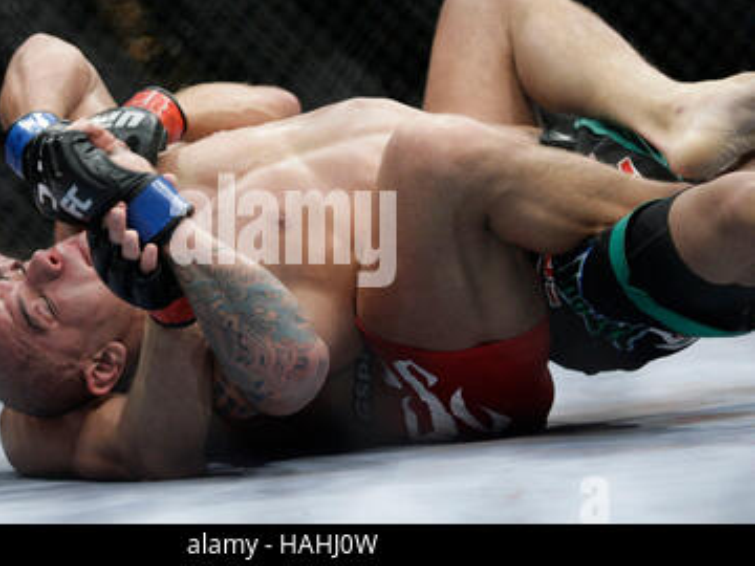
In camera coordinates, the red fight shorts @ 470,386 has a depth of 230.6cm.
